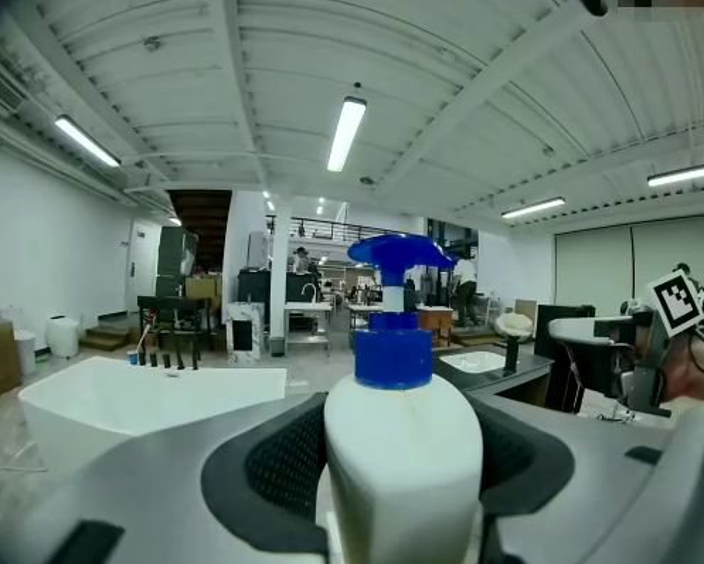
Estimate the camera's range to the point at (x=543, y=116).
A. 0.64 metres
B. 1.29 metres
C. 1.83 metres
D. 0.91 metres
B.
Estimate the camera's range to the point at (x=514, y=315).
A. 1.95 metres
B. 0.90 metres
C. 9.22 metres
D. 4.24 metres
D.
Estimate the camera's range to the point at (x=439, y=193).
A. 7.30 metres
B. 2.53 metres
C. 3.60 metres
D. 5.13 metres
C.
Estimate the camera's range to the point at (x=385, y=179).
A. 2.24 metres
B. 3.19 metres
B.
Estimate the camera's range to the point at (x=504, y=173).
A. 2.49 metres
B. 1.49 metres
A.
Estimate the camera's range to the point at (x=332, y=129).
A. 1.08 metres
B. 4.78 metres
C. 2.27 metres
C.
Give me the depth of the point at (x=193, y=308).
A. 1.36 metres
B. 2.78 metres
B.
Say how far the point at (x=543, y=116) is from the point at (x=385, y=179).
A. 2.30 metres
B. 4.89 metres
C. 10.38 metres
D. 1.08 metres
A.
